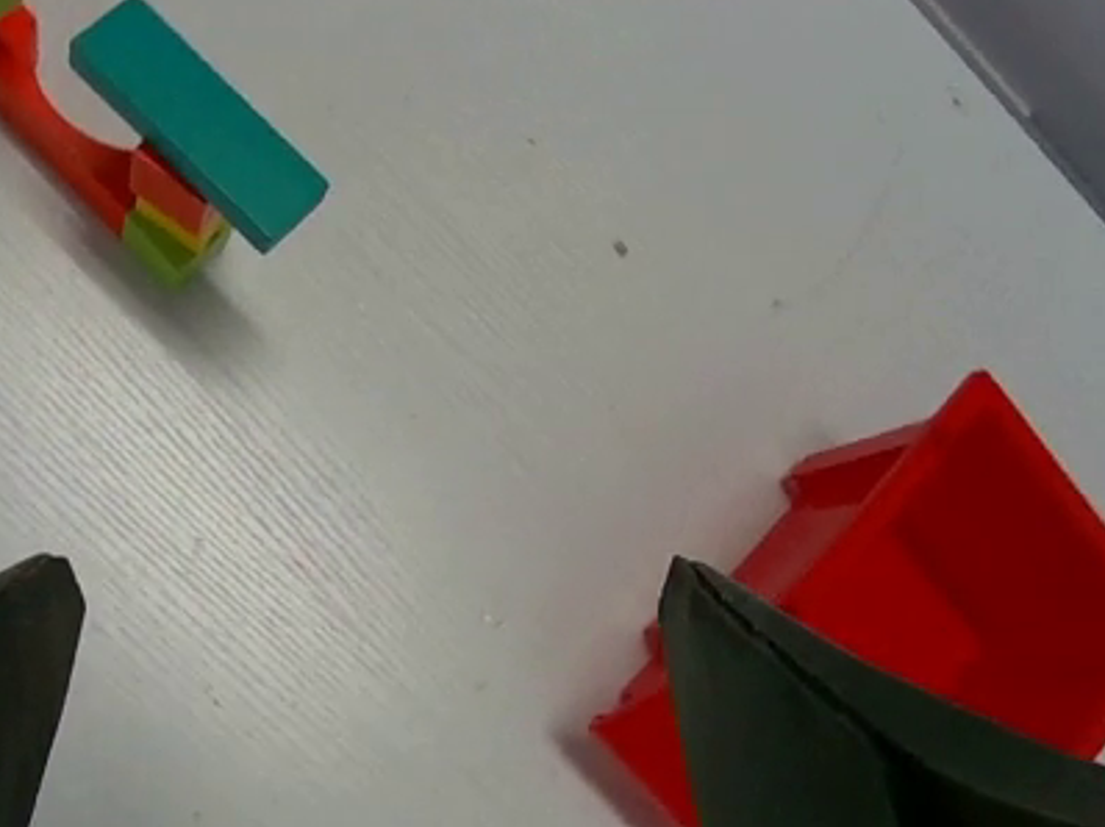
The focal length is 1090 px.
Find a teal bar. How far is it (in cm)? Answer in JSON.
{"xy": [126, 54], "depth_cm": 29.2}
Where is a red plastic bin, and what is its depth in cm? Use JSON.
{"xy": [942, 548], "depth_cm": 42.4}
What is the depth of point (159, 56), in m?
0.294
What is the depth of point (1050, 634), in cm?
41.5
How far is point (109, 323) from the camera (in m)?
0.364
